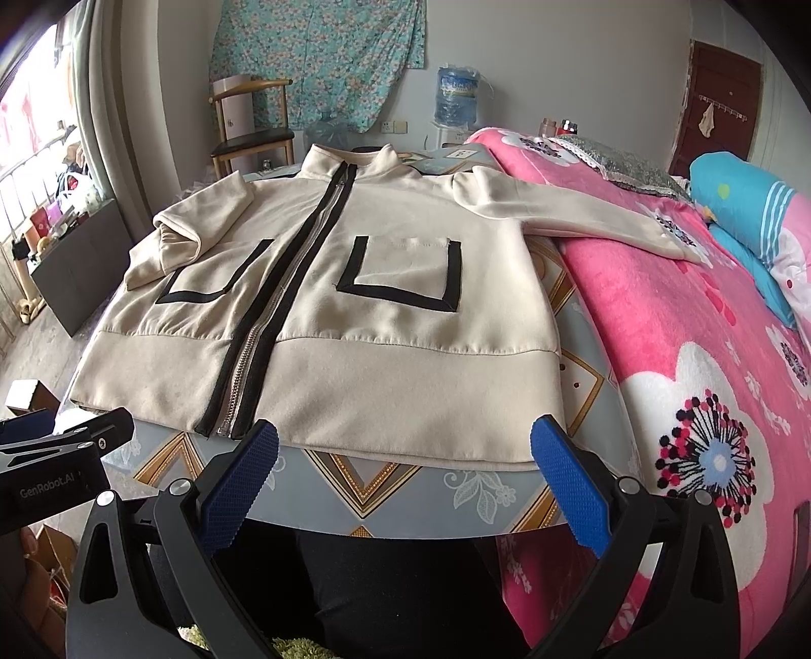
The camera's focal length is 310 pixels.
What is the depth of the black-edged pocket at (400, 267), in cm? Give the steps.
True size ≈ 12.4 cm
Edge pixels: (349, 259), (461, 277)
Size in pixels = √((461 − 349)² + (277 − 259)²) = 113 px
Depth = focal length × true size / size in pixels = 310 × 12.4 / 113 = 34.0 cm
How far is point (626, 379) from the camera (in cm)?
24.7
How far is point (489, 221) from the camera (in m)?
0.38
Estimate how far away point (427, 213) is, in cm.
40.9
